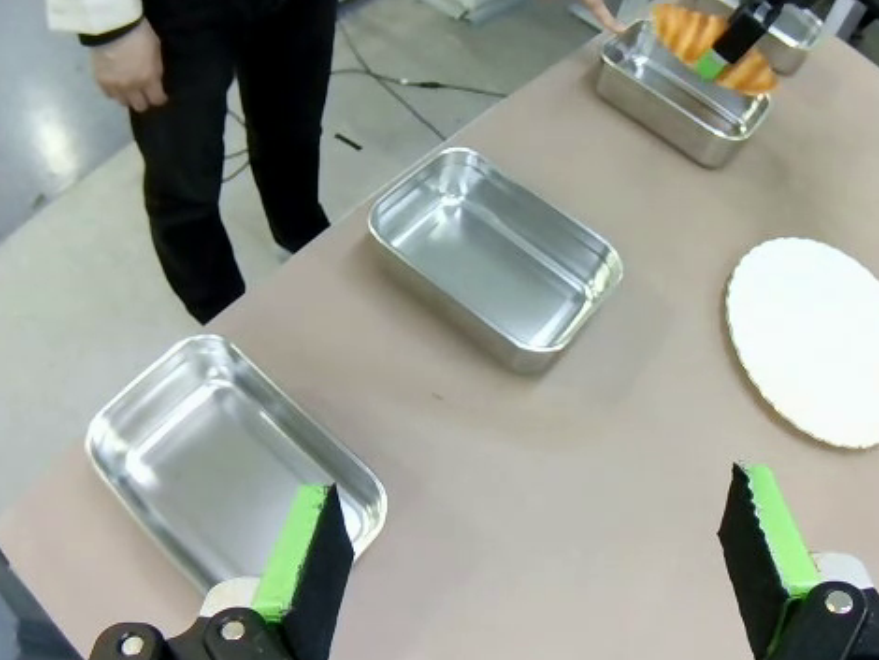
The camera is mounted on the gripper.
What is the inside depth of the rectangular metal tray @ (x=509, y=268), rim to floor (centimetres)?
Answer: 4.9
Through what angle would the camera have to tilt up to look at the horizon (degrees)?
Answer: 60
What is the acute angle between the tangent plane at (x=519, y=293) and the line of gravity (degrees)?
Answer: 89
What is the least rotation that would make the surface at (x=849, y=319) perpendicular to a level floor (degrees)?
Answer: 89
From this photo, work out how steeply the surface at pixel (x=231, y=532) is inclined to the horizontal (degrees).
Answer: 1
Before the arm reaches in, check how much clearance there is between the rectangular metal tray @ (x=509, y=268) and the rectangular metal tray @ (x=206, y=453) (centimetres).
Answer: 12.5
